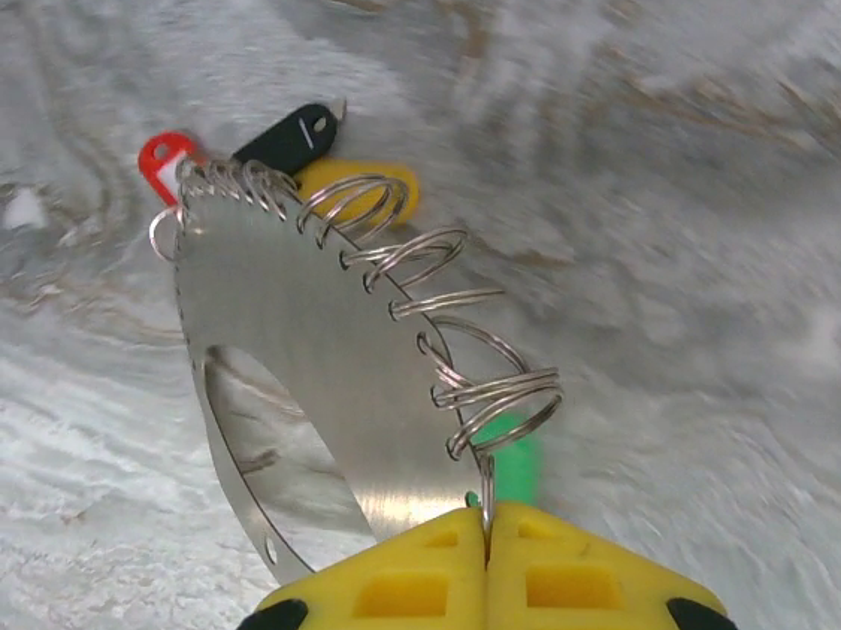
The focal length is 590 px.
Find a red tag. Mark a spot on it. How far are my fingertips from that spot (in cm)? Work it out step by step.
Where the fingertips would meet: at (486, 536), depth: about 9.3 cm
Red tag: at (171, 147), depth: about 22.1 cm
Ahead = object depth - fingertip depth = 22.1 - 9.3 = 12.8 cm
Right of the fingertips: about -11.9 cm
Down from the fingertips: about -10.0 cm
Distance = sqrt(ahead^2 + right^2 + down^2) = sqrt(12.8^2 + (-11.9)^2 + (-10.0)^2) = 20.1 cm
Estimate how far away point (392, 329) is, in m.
0.124
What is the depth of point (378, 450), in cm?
13.2
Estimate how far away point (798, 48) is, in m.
0.174
